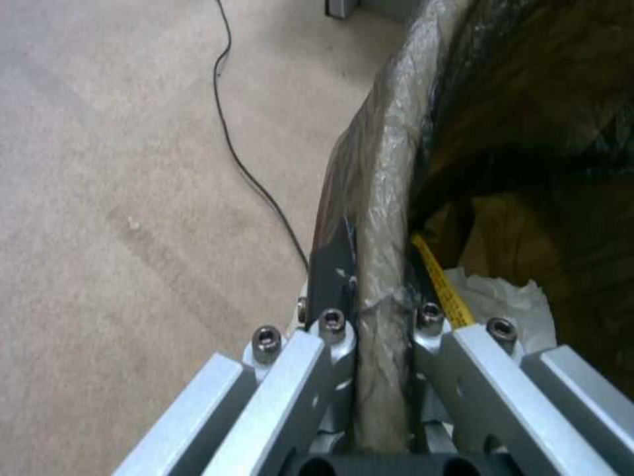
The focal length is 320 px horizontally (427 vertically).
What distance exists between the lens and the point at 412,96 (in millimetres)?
109

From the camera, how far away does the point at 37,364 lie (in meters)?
0.474

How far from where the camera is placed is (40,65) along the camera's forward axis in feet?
2.826

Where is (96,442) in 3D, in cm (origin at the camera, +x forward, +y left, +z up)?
(42.3, 29.3, -19.7)

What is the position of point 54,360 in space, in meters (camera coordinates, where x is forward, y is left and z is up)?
(0.476, 0.392, -0.131)

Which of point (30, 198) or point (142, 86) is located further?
point (142, 86)

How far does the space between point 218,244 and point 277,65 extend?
17.69 inches

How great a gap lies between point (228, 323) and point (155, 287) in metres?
0.140

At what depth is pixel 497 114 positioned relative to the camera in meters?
0.183

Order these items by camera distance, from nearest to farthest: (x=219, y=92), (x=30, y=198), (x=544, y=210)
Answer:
(x=544, y=210) < (x=30, y=198) < (x=219, y=92)

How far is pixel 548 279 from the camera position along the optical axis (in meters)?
0.238

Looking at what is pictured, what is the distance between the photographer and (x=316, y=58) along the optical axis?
2.825 ft

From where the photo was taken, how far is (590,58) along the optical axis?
0.161 meters

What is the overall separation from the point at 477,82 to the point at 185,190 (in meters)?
0.593

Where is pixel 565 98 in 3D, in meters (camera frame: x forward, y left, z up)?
(0.180, -0.139, 0.061)

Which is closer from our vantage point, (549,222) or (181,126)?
(549,222)

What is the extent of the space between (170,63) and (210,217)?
458 millimetres

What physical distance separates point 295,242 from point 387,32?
24.37 inches

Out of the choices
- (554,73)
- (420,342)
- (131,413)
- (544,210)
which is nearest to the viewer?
(420,342)

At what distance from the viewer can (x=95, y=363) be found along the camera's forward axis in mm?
473

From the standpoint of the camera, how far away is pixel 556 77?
0.170 metres

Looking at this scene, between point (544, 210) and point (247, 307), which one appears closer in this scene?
point (544, 210)

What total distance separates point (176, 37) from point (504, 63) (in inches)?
39.20
